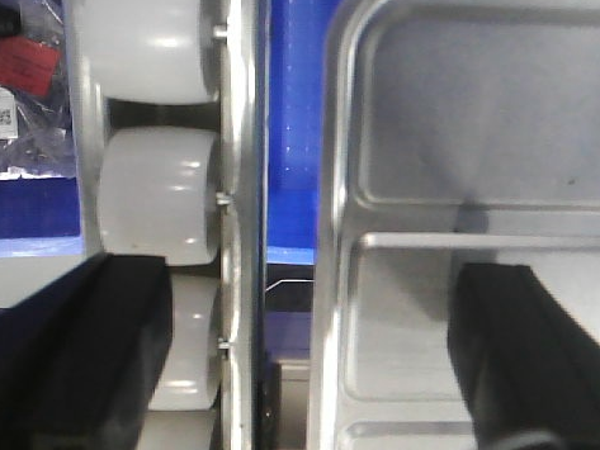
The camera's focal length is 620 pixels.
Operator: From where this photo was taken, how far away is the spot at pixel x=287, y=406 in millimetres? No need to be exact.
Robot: Roughly 185 millimetres.
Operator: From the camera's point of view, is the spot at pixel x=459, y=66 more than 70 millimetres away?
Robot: Yep.
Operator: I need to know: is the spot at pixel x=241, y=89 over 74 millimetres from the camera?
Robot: Yep.
